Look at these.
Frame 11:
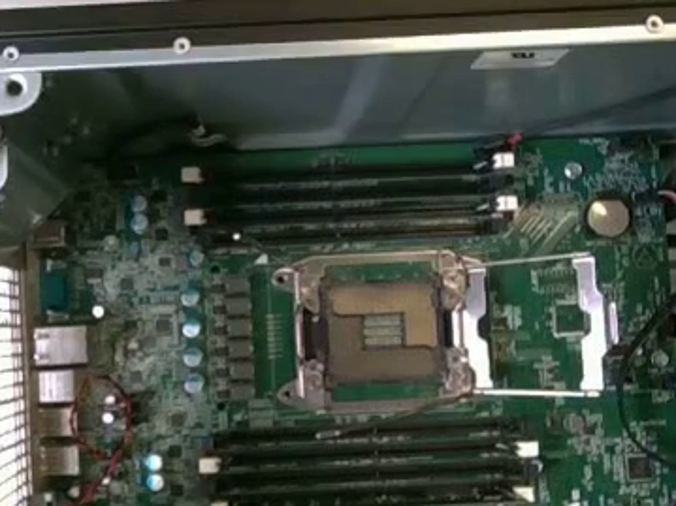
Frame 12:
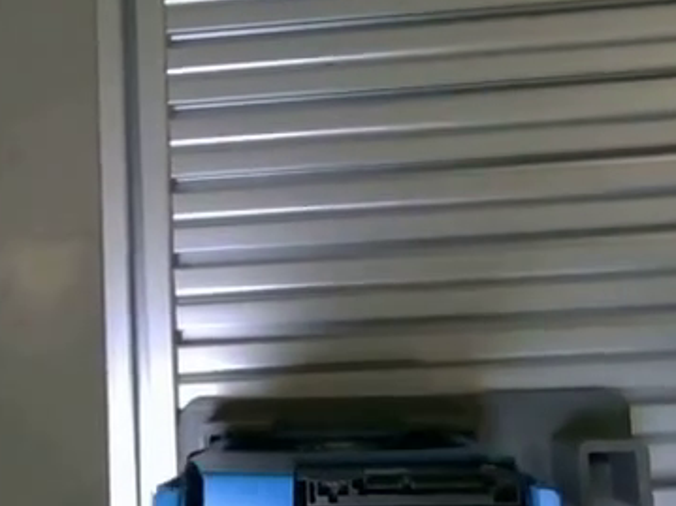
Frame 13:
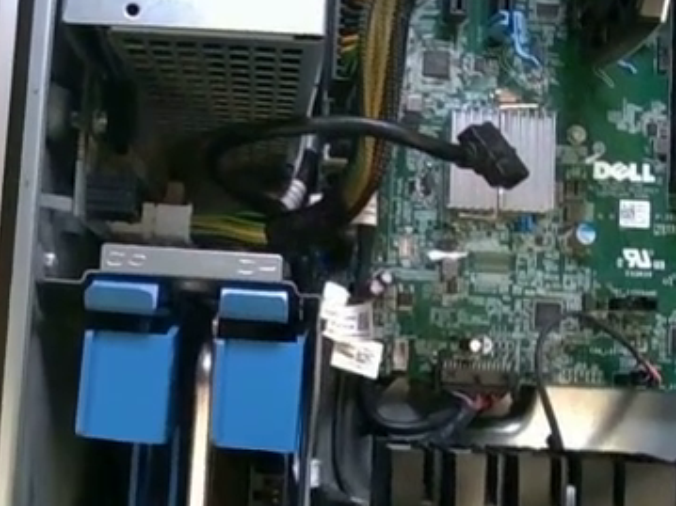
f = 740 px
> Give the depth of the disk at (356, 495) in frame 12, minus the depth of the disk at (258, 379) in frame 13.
37 mm.
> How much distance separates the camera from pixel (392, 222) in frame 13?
327 mm.
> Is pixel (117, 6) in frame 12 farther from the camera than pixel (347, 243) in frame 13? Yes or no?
Yes.
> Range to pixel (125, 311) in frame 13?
171 mm.
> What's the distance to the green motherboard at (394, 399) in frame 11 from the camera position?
362 mm.
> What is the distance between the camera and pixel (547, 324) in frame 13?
328 mm.
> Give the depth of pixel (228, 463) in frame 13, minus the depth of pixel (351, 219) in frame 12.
-208 mm.
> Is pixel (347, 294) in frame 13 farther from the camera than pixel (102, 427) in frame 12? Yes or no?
No.
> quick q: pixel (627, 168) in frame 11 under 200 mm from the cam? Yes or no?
No.
